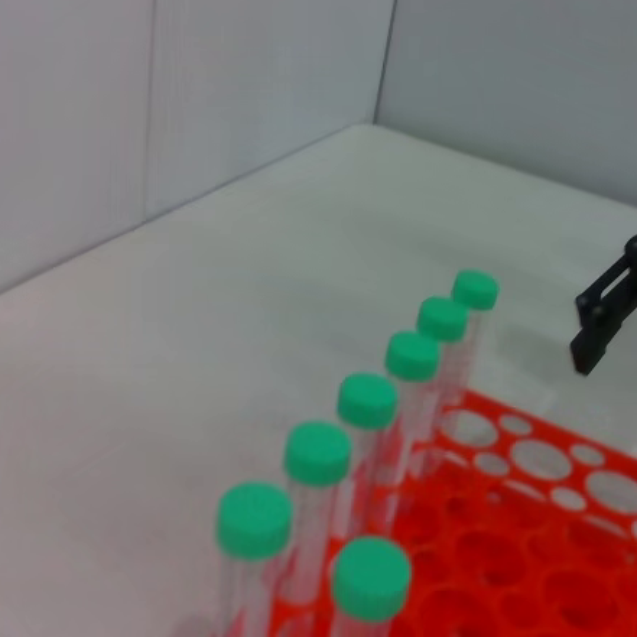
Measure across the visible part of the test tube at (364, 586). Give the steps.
Actual span ≈ 2.0 cm
Endpoints: (332, 585), (409, 588)
Apparent span = √((409 − 332)² + (588 − 585)²) = 77 px
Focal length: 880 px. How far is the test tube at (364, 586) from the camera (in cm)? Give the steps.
Depth = focal length × actual span / apparent span = 880 × 2.0 / 77 = 22.9 cm
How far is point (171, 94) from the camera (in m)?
0.615
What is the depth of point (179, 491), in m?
0.414
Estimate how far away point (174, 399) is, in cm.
47.2
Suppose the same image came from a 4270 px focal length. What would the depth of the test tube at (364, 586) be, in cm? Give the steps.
Depth = focal length × actual span / apparent span = 4270 × 2.0 / 77 = 110.9 cm
